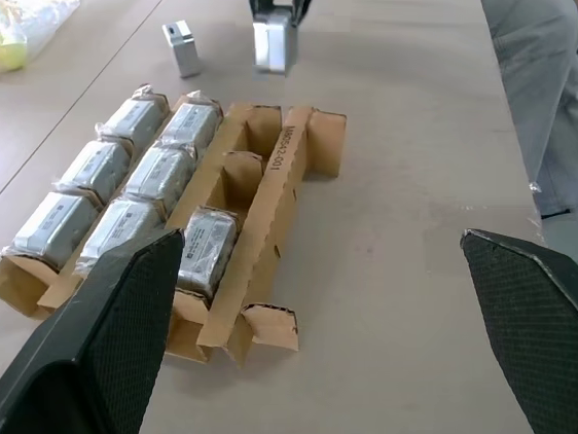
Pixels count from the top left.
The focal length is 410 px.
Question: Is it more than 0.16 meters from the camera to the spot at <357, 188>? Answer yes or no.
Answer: yes

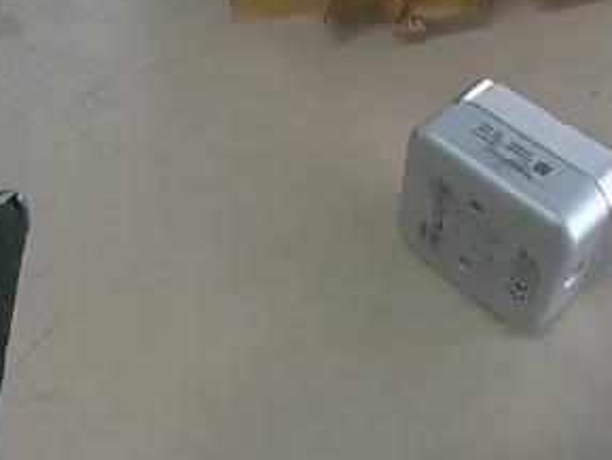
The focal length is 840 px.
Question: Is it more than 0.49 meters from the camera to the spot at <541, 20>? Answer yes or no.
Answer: no

